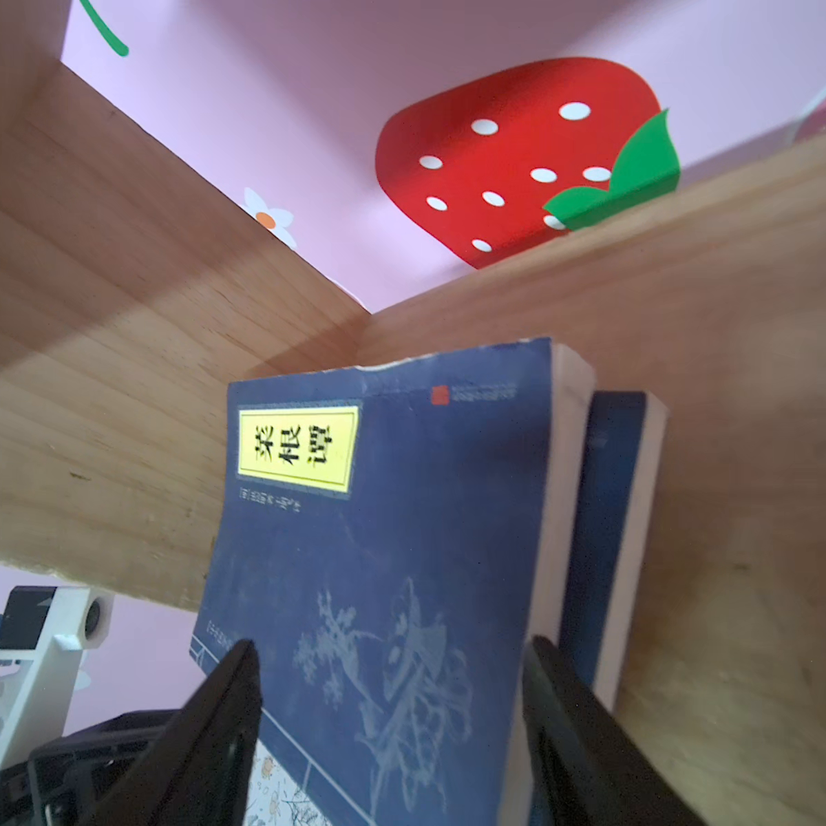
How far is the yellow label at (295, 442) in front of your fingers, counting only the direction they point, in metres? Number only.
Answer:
0.105
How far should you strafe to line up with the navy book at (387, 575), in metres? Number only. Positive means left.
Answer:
0.002
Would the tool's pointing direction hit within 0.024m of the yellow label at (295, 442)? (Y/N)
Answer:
N
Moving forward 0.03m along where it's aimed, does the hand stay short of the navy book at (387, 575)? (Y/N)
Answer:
Y
